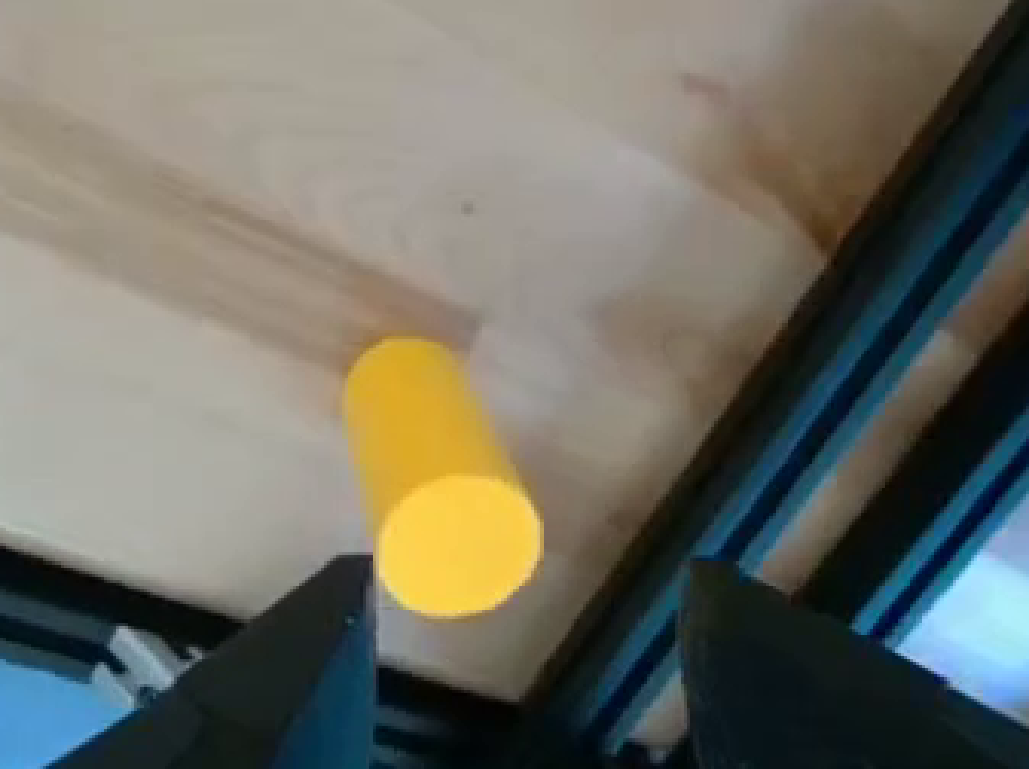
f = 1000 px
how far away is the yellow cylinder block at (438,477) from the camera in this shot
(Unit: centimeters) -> About 17.0 cm
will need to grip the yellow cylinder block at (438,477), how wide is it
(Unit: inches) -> About 1.0 in
